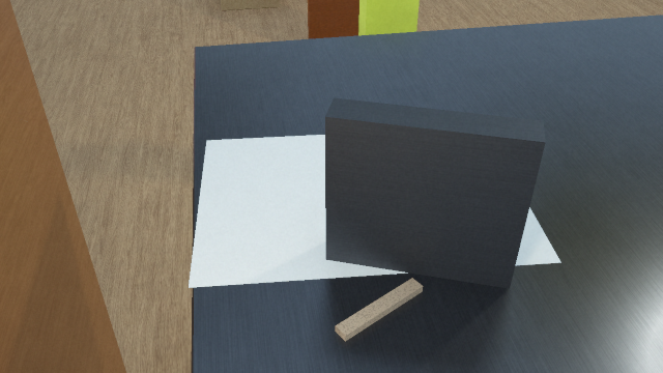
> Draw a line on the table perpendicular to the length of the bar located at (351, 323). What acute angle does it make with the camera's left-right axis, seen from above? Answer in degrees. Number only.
51
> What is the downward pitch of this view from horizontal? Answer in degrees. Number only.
36
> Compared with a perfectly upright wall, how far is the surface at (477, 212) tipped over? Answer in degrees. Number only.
0
